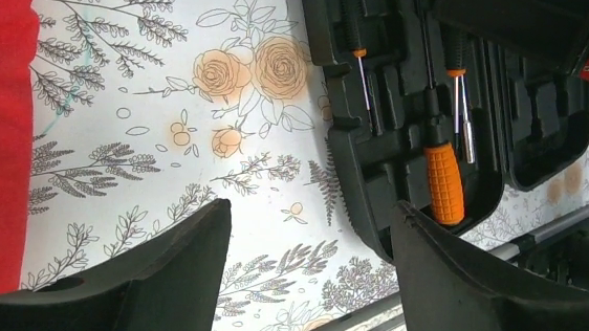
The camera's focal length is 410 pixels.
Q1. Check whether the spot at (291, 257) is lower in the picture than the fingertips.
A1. Yep.

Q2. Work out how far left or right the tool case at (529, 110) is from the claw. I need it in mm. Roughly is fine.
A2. That's 190 millimeters right.

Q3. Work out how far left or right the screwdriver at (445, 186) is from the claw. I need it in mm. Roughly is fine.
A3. That's 97 millimeters right.

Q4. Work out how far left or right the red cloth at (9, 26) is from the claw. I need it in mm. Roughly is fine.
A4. That's 124 millimeters left.

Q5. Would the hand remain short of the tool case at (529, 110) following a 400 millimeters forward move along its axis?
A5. nope

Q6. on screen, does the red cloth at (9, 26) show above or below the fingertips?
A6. The red cloth at (9, 26) appears above the fingertips in the frame.

